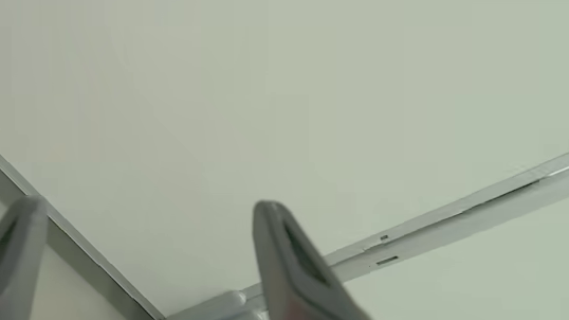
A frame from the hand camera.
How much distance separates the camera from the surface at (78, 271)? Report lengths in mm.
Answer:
Its depth is about 947 mm.
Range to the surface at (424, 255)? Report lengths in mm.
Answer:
Approximately 1011 mm.
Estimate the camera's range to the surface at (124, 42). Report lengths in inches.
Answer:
The camera is 28.2 in from the surface at (124, 42).
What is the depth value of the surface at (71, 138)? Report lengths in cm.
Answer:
About 77.2 cm from the camera.
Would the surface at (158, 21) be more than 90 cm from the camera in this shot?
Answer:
no
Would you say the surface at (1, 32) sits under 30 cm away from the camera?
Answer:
no
